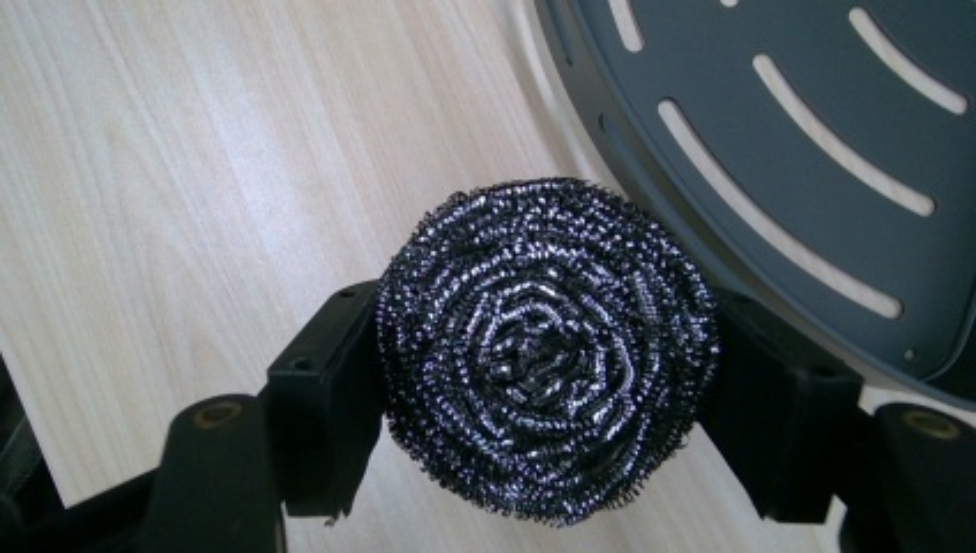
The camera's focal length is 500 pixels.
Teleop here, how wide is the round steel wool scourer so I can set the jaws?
It's about 5.5 centimeters across.
